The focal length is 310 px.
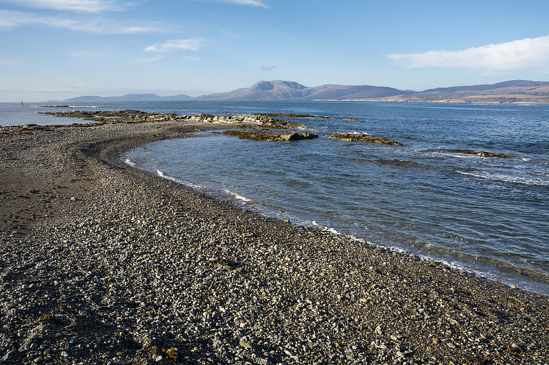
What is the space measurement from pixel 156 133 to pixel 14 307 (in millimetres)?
47933

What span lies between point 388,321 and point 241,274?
4.57m

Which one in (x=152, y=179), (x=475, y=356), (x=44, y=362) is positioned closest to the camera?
(x=44, y=362)

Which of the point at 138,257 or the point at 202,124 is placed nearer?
the point at 138,257

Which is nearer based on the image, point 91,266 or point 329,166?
point 91,266

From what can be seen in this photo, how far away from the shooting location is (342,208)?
17969 millimetres

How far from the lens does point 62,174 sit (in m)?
22.8

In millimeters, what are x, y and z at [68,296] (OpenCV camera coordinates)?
(-5465, 3047, 8227)

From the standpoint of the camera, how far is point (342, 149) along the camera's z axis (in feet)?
134

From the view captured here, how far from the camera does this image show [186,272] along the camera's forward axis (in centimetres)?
1006

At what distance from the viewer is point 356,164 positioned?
3138 centimetres

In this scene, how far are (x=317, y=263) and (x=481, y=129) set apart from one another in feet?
249

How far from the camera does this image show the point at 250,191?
851 inches

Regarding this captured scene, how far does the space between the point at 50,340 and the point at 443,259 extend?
12792 mm

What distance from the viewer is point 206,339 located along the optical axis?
23.5 feet

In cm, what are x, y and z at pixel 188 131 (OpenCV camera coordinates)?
(-1601, -944, 5750)

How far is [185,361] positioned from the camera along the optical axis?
6457mm

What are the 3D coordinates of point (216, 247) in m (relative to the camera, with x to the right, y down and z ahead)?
(-2.28, 2.56, 12.17)

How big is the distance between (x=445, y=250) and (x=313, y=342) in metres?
8.53

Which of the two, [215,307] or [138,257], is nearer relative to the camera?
[215,307]

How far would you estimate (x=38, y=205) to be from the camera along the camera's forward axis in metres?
15.9

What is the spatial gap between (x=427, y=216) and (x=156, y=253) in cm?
1368

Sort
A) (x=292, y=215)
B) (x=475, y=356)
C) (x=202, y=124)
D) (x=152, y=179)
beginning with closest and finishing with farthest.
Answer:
1. (x=475, y=356)
2. (x=292, y=215)
3. (x=152, y=179)
4. (x=202, y=124)
